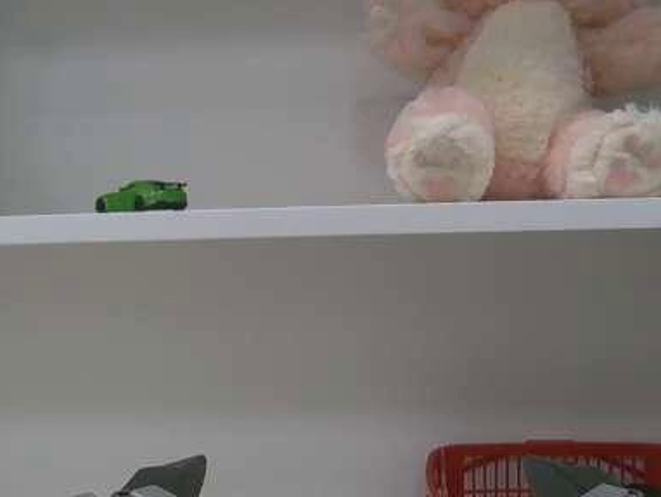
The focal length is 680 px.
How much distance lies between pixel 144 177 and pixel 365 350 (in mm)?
273

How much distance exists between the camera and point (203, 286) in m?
0.668

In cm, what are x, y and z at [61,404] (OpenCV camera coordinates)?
(-27.6, 16.0, 68.4)

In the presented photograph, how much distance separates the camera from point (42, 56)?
0.671 metres

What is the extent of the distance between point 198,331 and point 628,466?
0.438m

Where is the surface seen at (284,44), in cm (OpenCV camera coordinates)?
(-4.3, -18.8, 65.4)

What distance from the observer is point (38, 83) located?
0.673 metres

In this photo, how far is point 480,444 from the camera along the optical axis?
64.9 cm

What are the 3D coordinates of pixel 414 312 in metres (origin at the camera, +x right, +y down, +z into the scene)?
(0.081, 0.063, 0.655)

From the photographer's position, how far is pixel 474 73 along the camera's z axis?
520mm

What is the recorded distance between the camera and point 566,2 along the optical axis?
0.528 m

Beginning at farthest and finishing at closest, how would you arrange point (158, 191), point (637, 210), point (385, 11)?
point (385, 11), point (158, 191), point (637, 210)

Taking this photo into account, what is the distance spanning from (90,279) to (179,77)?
0.705 feet

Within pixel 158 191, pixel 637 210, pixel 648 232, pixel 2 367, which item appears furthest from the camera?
pixel 2 367

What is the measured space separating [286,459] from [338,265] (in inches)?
7.96

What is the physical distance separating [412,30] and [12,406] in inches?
20.93

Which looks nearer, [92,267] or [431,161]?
[431,161]

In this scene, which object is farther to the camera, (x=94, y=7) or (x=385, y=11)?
(x=94, y=7)

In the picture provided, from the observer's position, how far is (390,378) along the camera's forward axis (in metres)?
0.660

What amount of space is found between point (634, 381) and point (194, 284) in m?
0.436

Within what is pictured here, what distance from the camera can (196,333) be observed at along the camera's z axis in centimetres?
67.1

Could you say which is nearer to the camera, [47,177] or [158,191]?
[158,191]

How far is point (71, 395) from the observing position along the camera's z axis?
683 mm
